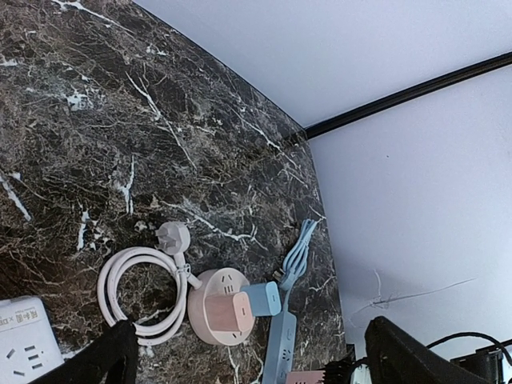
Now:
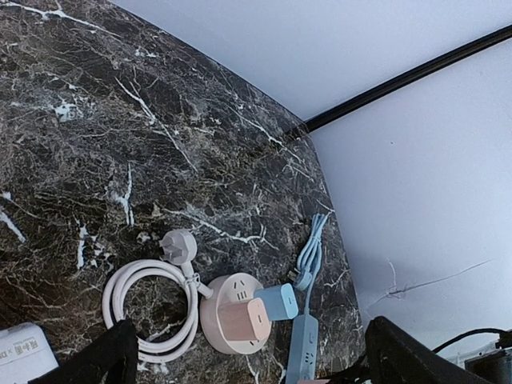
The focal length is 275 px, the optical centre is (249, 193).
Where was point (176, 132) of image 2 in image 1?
[179, 129]
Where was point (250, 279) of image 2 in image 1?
[237, 275]
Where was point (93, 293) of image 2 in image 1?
[89, 273]
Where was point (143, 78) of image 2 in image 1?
[152, 75]
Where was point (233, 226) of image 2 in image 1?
[225, 224]
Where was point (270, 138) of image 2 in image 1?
[268, 142]
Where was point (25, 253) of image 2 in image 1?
[29, 230]
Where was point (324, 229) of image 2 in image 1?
[314, 234]
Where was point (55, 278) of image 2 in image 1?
[56, 256]
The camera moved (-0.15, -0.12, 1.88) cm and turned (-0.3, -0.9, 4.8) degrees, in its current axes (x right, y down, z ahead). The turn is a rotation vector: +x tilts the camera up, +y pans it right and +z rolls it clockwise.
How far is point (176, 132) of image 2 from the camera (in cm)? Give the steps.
Match in image 1: (179, 129)
Lens distortion: small
Corrected for the turn = (179, 129) rotated by (0.3, 0.9, -4.8) degrees = (178, 134)
Disparity in x = 178 - 176 = 2 px, too small to triangulate
Depth by eye ≈ 36.5 cm
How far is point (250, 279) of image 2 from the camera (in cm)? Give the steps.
Match in image 1: (237, 275)
Lens distortion: small
Corrected for the turn = (237, 275) rotated by (0.3, 0.9, -4.8) degrees = (248, 274)
Disparity in y = 274 - 279 = -5 px, too small to triangulate
Depth by eye ≈ 32.9 cm
